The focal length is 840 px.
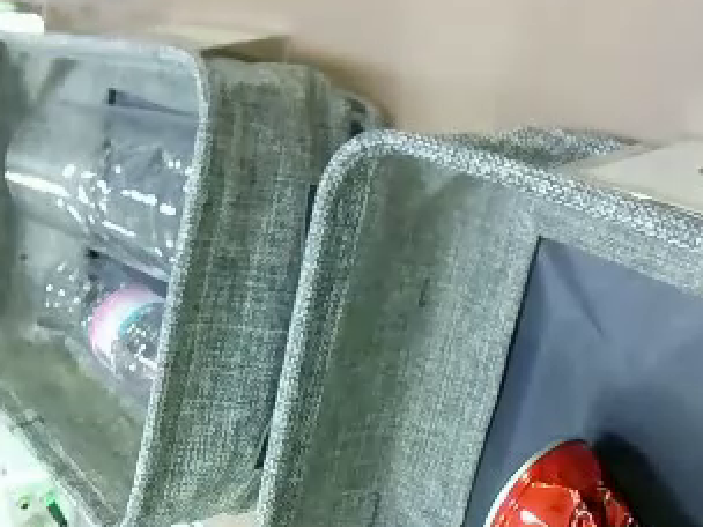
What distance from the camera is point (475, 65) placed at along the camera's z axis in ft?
1.127

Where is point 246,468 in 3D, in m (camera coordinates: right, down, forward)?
(-0.046, 0.091, 0.366)

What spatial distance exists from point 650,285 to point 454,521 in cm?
13.6

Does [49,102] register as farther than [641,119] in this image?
Yes

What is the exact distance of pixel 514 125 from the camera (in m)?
0.331

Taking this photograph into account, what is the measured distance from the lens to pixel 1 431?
897 millimetres

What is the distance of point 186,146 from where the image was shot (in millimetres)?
474

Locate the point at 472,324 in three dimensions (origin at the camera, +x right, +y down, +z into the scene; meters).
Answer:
(0.048, 0.024, 0.330)

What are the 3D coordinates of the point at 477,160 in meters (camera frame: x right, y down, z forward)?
(0.036, -0.029, 0.235)

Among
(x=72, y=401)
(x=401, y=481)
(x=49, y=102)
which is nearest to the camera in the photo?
(x=401, y=481)

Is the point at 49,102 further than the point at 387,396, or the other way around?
the point at 49,102

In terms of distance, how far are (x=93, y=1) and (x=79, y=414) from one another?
0.299 m

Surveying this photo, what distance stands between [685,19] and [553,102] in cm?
6.4

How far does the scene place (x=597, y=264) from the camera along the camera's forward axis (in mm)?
294

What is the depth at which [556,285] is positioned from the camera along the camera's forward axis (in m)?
0.307

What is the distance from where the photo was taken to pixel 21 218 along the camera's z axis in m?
0.556

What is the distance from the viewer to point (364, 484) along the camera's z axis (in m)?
0.356

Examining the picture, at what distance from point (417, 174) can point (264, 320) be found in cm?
9.8

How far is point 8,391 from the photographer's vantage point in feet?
1.570

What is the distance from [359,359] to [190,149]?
0.204m

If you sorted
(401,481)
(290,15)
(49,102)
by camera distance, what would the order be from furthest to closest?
1. (49,102)
2. (290,15)
3. (401,481)

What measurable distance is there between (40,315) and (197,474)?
27.1 cm

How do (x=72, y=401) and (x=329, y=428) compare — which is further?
(x=72, y=401)
